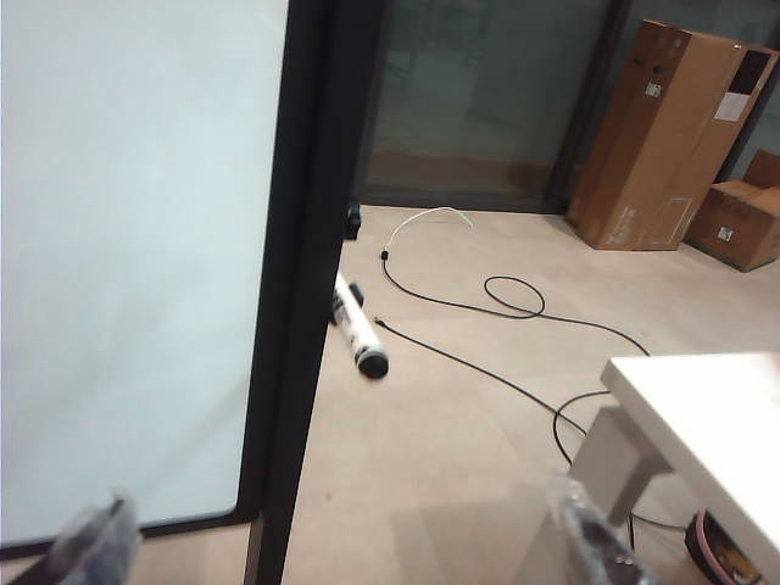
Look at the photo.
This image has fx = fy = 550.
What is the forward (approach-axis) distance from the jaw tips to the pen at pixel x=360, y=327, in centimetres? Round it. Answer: 17
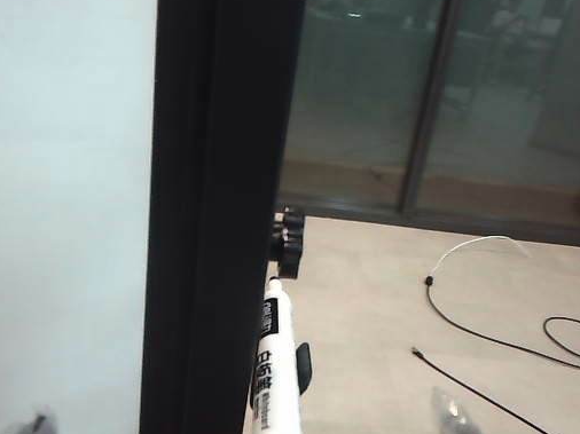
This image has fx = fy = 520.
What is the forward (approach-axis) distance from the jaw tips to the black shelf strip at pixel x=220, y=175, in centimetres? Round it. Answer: 6
